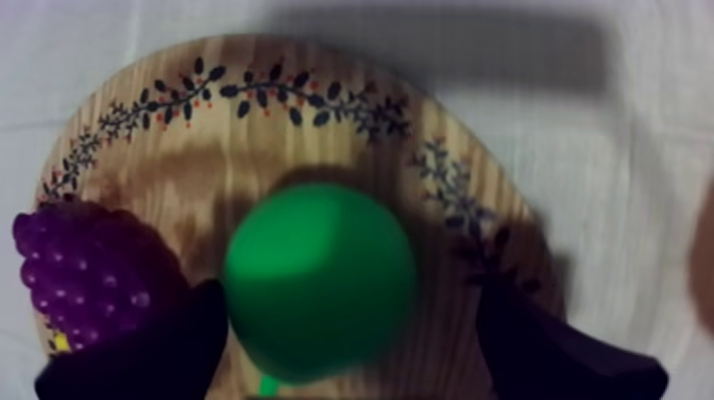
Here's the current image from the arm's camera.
How far is the grapes @ (89, 266) from me, looking through this camera? (in centimeters) No need to be exact. Answer in JSON. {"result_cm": 14}
which is nearer, the point at (341, 148) or the pear @ (318, 279)
Answer in JSON. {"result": "pear @ (318, 279)"}
What's the 3D distance the pear @ (318, 279) to the grapes @ (89, 266)? (in centimeters) No need to be exact. Answer in JSON. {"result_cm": 11}
Is the separation between the point at (418, 253) and the camera under 20 centimeters? Answer in JSON. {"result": true}
Where along the depth axis is the point at (308, 250), counting from the camera? (in centimeters) No need to be exact. Answer in JSON. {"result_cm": 11}
